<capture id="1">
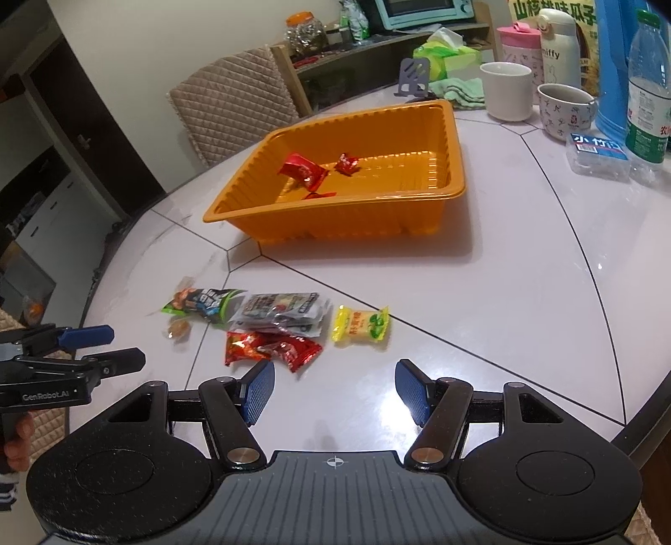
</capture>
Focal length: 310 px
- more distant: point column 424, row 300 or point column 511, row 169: point column 511, row 169
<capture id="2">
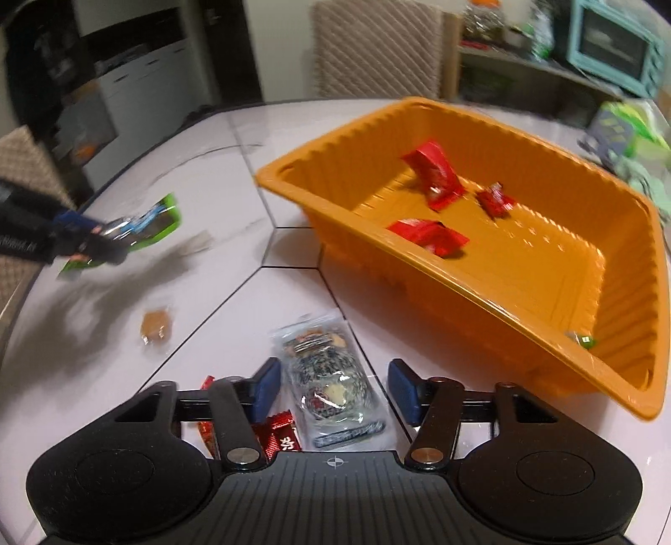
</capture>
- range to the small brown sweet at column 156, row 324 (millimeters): 201
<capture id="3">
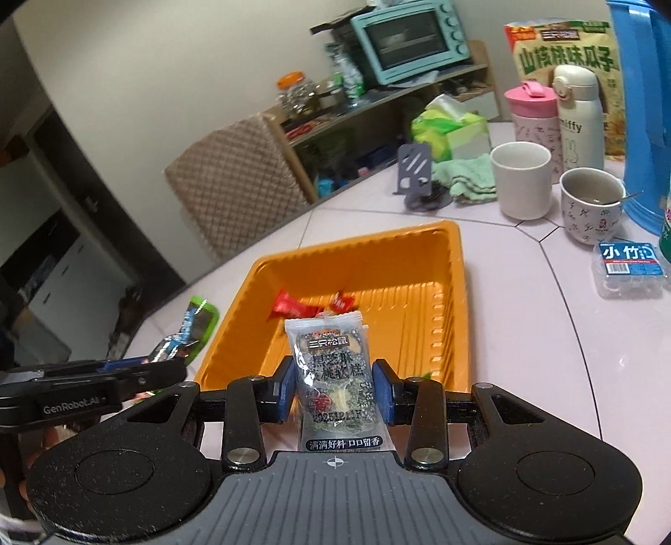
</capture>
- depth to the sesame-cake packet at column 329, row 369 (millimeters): 133
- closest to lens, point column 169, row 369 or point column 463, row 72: point column 169, row 369
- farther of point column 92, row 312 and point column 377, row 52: point column 92, row 312
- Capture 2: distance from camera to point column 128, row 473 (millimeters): 43
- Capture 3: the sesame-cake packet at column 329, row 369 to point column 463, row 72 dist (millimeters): 1277
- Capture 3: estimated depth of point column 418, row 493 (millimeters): 46
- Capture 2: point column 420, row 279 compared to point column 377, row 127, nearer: point column 420, row 279
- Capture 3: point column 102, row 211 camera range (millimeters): 2358
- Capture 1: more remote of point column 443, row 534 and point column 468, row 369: point column 468, row 369
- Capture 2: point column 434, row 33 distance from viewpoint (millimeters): 711
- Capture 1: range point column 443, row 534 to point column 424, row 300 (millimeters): 230
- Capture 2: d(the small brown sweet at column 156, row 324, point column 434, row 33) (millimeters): 1082
